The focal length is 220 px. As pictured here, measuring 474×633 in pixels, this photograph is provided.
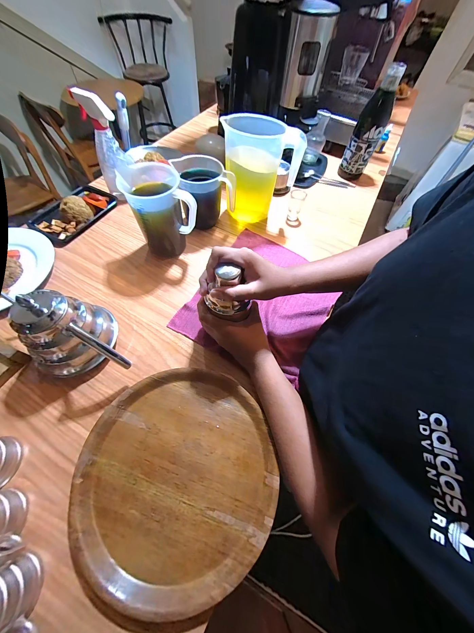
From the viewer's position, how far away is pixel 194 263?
551 mm

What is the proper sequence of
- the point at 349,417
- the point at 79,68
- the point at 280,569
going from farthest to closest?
the point at 79,68 > the point at 280,569 > the point at 349,417

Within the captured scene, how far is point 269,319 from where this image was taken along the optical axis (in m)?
0.48

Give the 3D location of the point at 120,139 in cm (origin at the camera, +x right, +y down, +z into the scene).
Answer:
(-37.8, -57.2, 71.8)

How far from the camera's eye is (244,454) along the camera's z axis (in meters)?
0.35

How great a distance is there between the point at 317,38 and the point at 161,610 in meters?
1.07

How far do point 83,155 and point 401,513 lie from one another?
2369 mm

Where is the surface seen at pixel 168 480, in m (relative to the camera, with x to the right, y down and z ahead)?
(-0.103, 0.245, 0.332)

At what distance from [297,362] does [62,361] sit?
16.09 inches

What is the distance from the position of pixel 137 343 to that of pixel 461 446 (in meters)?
0.45

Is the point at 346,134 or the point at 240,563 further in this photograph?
the point at 346,134

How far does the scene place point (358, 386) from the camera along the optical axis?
223 mm

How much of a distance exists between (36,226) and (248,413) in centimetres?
68.7

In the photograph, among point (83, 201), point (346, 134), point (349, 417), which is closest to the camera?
point (349, 417)

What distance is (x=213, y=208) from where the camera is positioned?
576 mm

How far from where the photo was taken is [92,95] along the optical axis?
1.550ft

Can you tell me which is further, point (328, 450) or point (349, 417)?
point (328, 450)

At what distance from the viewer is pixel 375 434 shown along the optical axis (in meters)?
0.19

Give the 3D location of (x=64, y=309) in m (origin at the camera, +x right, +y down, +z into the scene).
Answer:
(-0.277, -0.011, 0.357)

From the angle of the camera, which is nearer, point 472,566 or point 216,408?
point 472,566

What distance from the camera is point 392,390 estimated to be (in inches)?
7.18

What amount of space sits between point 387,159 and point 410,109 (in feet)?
1.58

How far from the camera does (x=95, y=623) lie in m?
0.27
